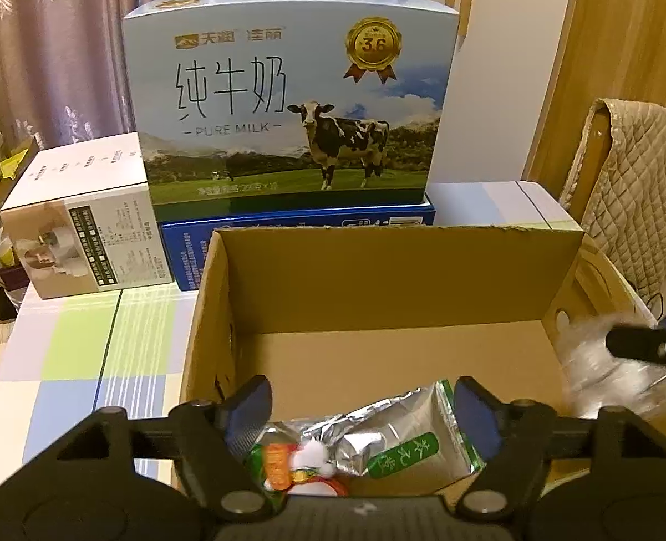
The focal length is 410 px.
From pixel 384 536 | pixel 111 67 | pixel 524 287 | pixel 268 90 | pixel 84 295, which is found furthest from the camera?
pixel 111 67

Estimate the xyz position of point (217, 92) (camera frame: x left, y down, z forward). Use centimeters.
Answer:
(9.6, -14.4, 30.7)

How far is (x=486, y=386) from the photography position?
1.194ft

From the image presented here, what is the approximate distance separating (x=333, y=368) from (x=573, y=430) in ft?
1.005

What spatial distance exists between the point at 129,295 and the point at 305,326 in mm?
210

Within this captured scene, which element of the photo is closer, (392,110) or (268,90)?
(268,90)

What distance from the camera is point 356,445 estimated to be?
0.923 ft

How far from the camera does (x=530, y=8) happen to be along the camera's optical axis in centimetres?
54.8

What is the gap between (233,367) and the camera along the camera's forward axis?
33.6 centimetres

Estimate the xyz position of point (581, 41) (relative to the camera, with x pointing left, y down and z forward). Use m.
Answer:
(-0.378, -0.365, 0.487)

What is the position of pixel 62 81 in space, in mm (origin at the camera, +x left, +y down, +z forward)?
(950, -656, 1104)

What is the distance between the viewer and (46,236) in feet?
1.184

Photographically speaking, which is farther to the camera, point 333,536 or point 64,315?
point 64,315

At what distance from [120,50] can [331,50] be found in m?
1.187

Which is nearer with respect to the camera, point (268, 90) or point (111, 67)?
point (268, 90)

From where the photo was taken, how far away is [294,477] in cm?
25.7

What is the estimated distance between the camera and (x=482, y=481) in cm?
6.3

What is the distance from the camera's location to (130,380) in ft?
1.161

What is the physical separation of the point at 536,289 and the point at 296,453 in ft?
0.914

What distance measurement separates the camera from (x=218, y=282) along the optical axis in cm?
29.0

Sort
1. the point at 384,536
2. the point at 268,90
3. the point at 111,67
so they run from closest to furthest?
the point at 384,536 < the point at 268,90 < the point at 111,67

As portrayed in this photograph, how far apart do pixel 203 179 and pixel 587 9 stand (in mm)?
597

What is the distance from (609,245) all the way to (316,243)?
0.642 metres
